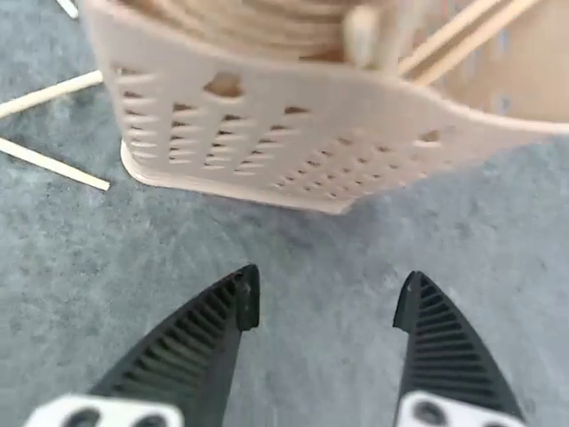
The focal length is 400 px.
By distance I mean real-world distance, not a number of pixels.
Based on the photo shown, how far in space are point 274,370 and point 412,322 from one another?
14.4 centimetres

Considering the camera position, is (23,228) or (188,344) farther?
(23,228)

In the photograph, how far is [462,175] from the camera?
293mm

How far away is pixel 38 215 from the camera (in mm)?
211

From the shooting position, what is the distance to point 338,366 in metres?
0.24

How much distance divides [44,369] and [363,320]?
0.18 metres

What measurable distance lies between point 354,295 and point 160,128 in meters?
0.16

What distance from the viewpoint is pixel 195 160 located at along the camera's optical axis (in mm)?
185

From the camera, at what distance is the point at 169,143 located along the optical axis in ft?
0.54

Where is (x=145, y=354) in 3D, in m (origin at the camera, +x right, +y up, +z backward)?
(-0.033, -0.031, -0.090)

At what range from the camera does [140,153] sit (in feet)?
0.60

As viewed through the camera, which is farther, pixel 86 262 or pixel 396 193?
pixel 396 193

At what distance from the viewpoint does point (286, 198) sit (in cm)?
24.0

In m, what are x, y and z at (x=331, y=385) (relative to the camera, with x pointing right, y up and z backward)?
(0.023, -0.102, -0.241)

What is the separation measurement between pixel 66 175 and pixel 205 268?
89mm

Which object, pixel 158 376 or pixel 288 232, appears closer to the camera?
pixel 158 376

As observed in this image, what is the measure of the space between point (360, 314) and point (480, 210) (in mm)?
122

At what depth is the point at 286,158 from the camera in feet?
0.55

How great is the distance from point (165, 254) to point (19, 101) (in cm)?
11.3

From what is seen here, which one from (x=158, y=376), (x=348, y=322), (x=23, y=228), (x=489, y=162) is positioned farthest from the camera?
(x=489, y=162)

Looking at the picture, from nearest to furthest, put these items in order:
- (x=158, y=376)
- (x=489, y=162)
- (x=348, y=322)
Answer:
1. (x=158, y=376)
2. (x=348, y=322)
3. (x=489, y=162)

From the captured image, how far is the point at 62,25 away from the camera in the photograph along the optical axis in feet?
0.76

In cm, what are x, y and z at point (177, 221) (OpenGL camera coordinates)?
(-6.6, -0.4, -23.0)
